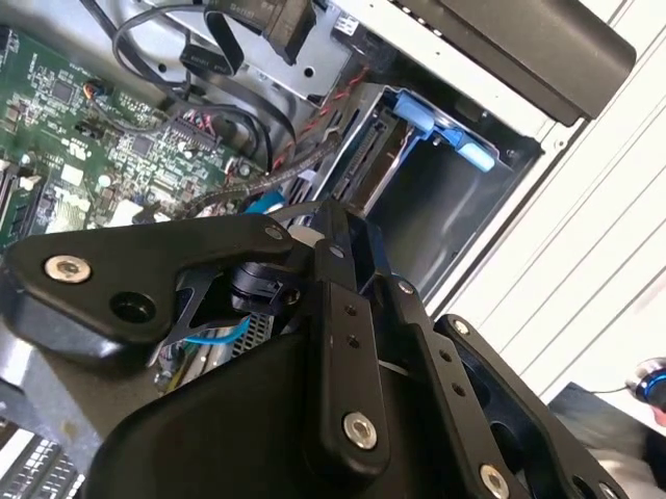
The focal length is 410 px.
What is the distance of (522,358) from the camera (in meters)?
0.418

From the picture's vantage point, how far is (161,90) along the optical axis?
0.951ft

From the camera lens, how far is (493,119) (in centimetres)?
17.0

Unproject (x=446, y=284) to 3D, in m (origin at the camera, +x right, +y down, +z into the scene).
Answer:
(0.053, 0.017, 0.188)

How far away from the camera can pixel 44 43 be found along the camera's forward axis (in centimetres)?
27.5

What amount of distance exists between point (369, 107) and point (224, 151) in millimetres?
162

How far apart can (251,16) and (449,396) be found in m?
0.105

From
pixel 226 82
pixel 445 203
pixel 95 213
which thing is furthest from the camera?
pixel 95 213

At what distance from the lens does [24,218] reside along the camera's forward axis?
0.301 metres

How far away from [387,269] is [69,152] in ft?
0.890

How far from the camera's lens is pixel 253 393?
2.81 inches

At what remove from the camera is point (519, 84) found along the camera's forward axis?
0.496 feet

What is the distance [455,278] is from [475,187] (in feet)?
0.171

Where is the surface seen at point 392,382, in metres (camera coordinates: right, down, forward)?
(0.013, 0.029, 0.090)

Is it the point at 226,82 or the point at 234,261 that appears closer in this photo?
the point at 234,261

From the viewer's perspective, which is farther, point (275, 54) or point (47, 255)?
point (275, 54)

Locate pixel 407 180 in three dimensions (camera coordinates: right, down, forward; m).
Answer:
(0.053, -0.047, 0.290)

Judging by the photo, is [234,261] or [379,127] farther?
[379,127]

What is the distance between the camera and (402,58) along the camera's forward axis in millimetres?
170

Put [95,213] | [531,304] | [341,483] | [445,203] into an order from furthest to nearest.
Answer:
[531,304]
[95,213]
[445,203]
[341,483]

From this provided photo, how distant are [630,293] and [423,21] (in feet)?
1.254

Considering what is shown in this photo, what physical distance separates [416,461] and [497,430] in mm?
37

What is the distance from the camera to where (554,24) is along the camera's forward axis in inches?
5.69
